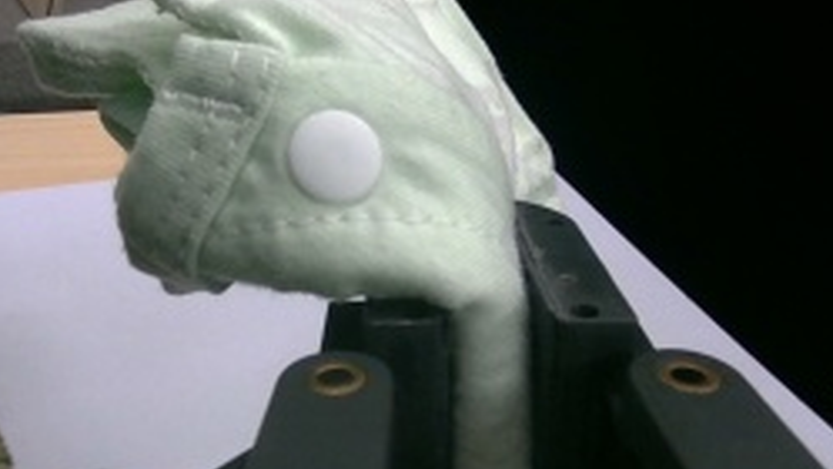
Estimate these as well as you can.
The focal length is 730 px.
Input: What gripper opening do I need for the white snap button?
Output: 0.010m.
